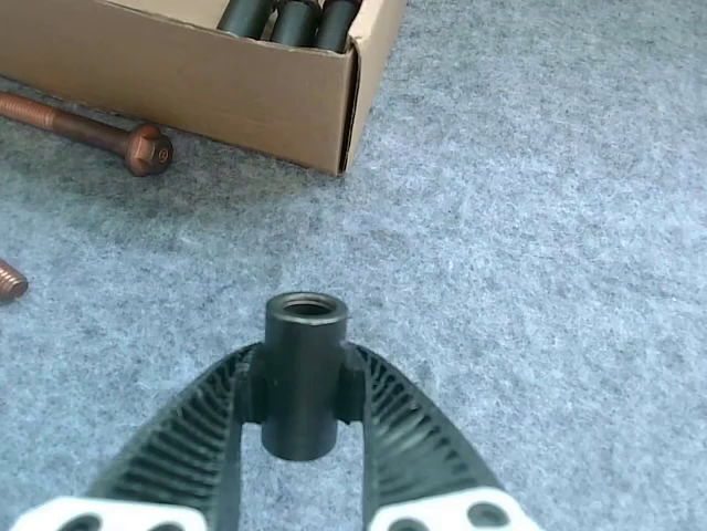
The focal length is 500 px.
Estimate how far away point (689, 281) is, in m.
0.201
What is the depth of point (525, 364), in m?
0.179
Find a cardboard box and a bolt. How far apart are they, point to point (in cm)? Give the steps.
Cardboard box: at (146, 60), depth ~ 16.5 cm
Bolt: at (146, 149), depth ~ 18.5 cm
Offset across the image ~ 2.6 cm
Depth offset = 18.5 - 16.5 = 2.0 cm
Straight-line distance = sqrt(offset across the image**2 + depth offset**2) = sqrt(2.6**2 + 2.0**2) = 3.3 cm
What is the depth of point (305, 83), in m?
0.160
